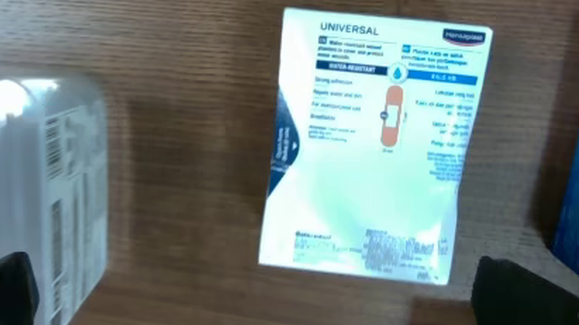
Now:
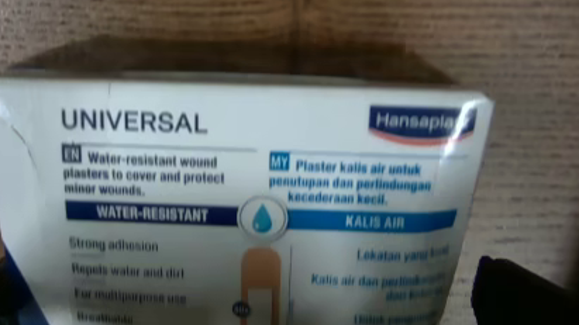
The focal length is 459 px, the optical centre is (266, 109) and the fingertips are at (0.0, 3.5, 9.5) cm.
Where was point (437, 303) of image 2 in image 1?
[469, 121]
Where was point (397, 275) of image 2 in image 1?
[452, 102]
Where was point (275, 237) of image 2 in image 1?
[402, 81]
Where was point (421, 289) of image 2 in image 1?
[462, 112]
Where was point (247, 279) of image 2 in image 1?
[388, 100]
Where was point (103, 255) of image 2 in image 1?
[328, 85]
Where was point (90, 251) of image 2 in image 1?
[323, 83]
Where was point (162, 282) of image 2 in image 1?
[351, 100]
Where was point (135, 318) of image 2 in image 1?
[336, 117]
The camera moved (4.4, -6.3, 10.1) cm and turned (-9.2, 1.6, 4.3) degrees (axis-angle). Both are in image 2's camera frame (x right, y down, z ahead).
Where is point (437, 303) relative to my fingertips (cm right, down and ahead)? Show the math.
Same point in image 1: (469, 121)
Lens distortion: small
With the camera's turn undone = (469, 121) rotated by (9.2, -1.6, -4.3) degrees = (454, 32)
Shift in y = 32 - 303 = -271 px
Pixels from centre = 32 - 109 = -77 px
Depth = (focal length * move down - pixels from centre * move ahead) / shift = (459 * (-6.3) - (-77) * 10.1) / (-271) = (-2891.7 - (-777.7)) / (-271) = -2114 / (-271) = 7.8 cm
Right of the camera = (x - centre x) * depth / focal length = (437 - 266) * 7.8 / 459 = 2.9 cm
Down from the camera = (y - centre y) * depth / focal length = (303 - 109) * 7.8 / 459 = 3.3 cm
Offset = (right, down, depth) - fingertips = (2.9, 3.3, 7.8) - (0.0, 3.5, 9.5) = (2.9, -0.2, -1.7) cm
Between the fingers? maybe
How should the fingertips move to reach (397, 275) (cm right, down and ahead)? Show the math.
Same point in image 1: (452, 102)
Lens distortion: small
With the camera's turn undone = (452, 102) rotated by (9.2, -1.6, -4.3) degrees = (437, 14)
Shift in y = 14 - 275 = -261 px
Pixels from centre = 14 - 109 = -95 px
Depth = (focal length * move down - pixels from centre * move ahead) / shift = (459 * (-6.3) - (-95) * 10.1) / (-261) = (-2891.7 - (-959.5)) / (-261) = -1932.2 / (-261) = 7.4 cm
Right of the camera = (x - centre x) * depth / focal length = (397 - 266) * 7.4 / 459 = 2.1 cm
Down from the camera = (y - centre y) * depth / focal length = (275 - 109) * 7.4 / 459 = 2.7 cm
Offset = (right, down, depth) - fingertips = (2.1, 2.7, 7.4) - (0.0, 3.5, 9.5) = (2.1, -0.8, -2.1) cm
Between the fingers? maybe
